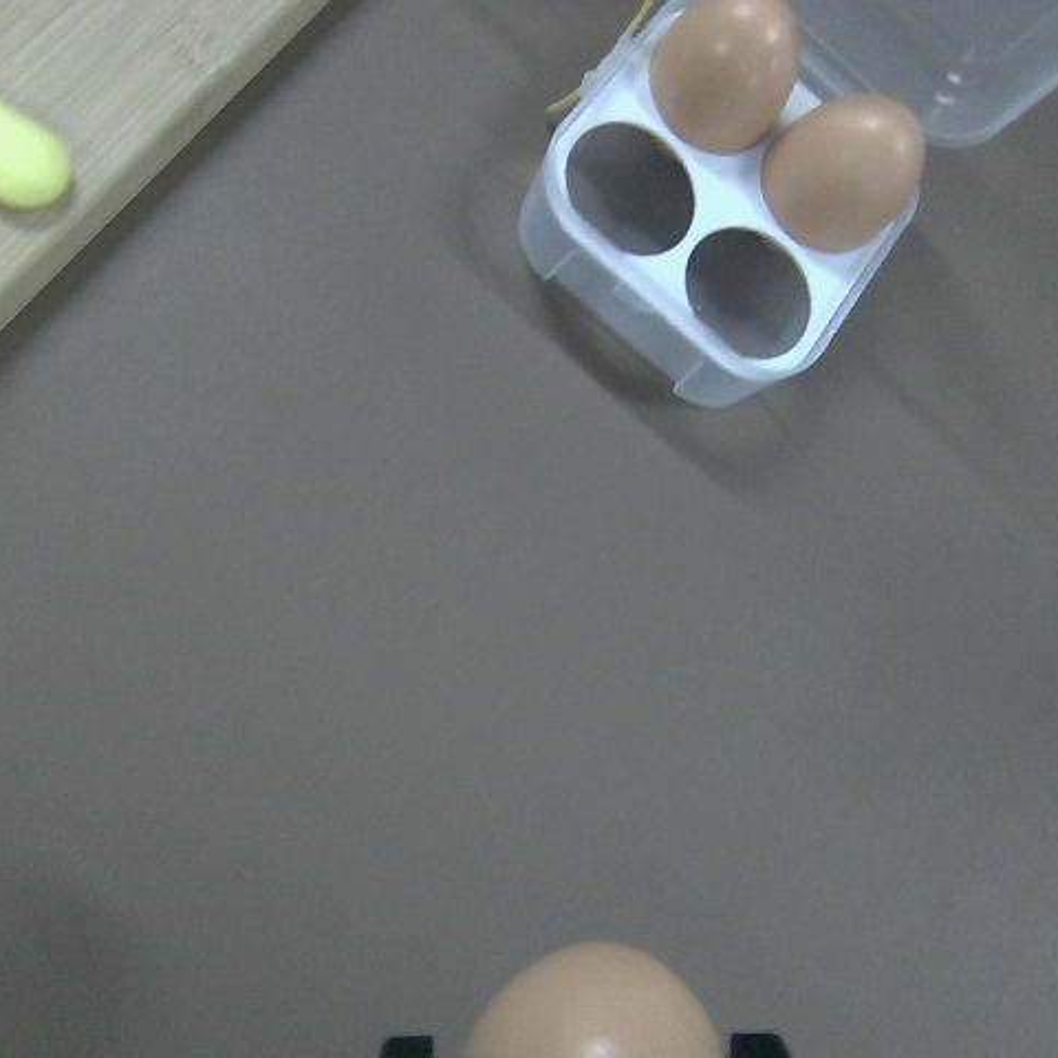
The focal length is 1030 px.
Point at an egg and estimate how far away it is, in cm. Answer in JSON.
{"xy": [726, 56], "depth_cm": 29.1}
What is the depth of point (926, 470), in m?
0.350
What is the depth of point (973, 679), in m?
0.340
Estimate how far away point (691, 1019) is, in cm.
14.3
